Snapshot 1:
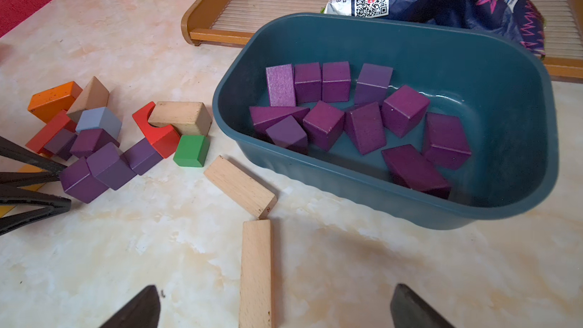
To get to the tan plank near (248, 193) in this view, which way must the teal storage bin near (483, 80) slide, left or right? left
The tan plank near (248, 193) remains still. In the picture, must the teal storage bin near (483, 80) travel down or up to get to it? down
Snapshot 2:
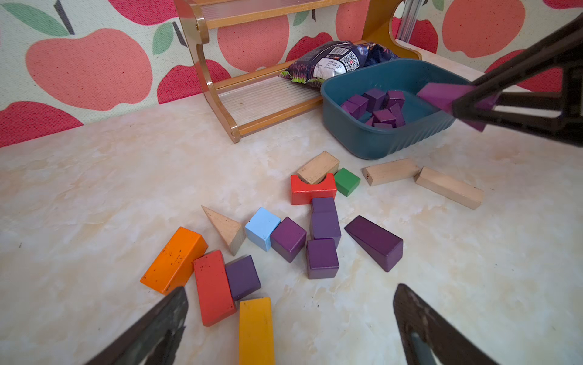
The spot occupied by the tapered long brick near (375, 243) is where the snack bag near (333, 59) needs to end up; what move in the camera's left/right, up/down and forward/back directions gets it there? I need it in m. right 0.008, down 0.282, back 0.168
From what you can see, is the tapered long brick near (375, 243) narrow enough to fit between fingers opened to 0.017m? No
